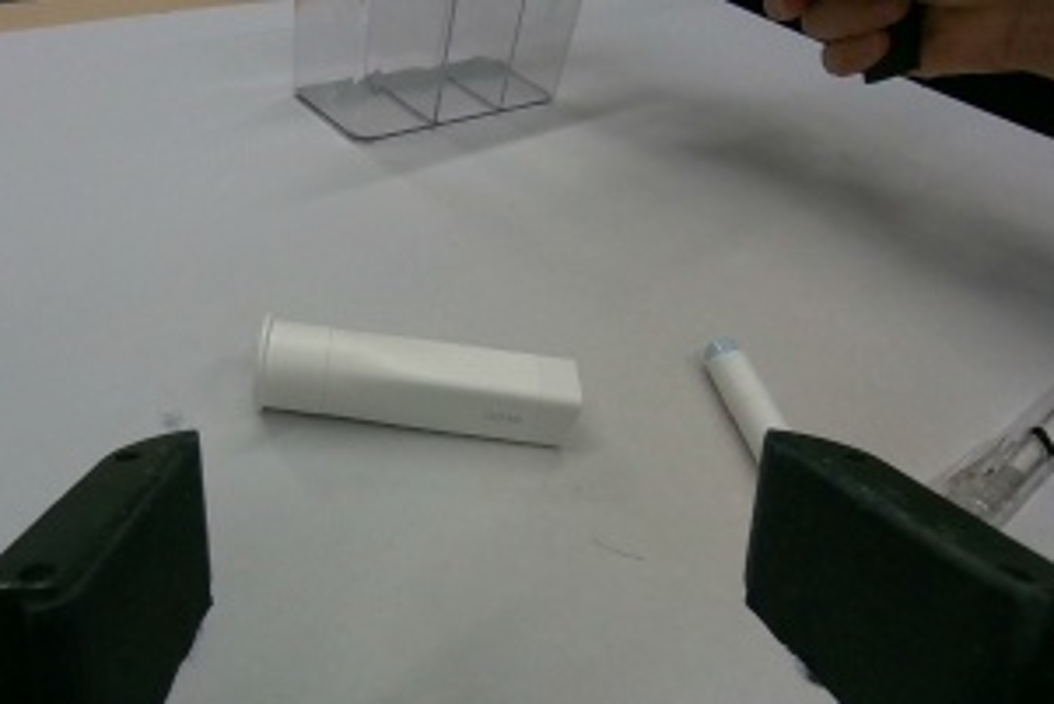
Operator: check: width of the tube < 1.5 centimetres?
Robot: no
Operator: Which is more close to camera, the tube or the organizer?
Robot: the tube
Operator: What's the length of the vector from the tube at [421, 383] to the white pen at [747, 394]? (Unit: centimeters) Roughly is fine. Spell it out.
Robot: ten centimetres
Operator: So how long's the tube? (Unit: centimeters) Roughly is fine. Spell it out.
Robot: nine centimetres
